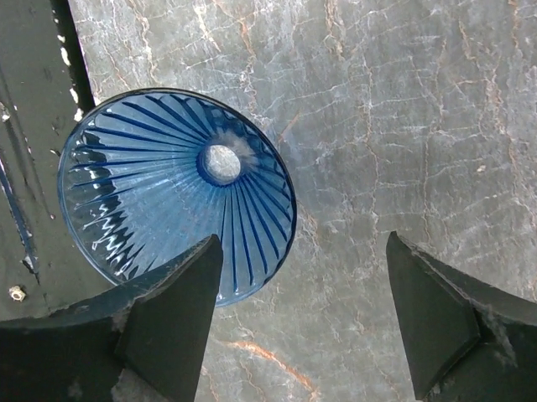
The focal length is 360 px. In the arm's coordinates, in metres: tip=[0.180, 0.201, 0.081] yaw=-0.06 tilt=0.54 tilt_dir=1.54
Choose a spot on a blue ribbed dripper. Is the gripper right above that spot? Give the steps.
Blue ribbed dripper: at (172, 173)
Spot straight below the gripper: (307, 186)
Gap right in the image ≈ -0.080 m
Gap up in the image ≈ 0.009 m
Image right, in the arm's axes = (cos(yaw), sin(yaw)) = (cos(-0.06), sin(-0.06)) = (0.998, -0.060)
Image up, in the arm's axes = (-sin(yaw), cos(yaw)) = (0.060, 0.998)
Move = gap right × image right + gap up × image up = -0.080 × (0.998, -0.060) + 0.009 × (0.060, 0.998) = (-0.079, 0.014) m
New position = tip + move = (0.180, 0.201) + (-0.079, 0.014) = (0.101, 0.215) m
Length of the move = √((-0.079)² + 0.014²) = 0.080 m
Lined up (within 0.02 m)? 0.080 ≥ 0.02, so no
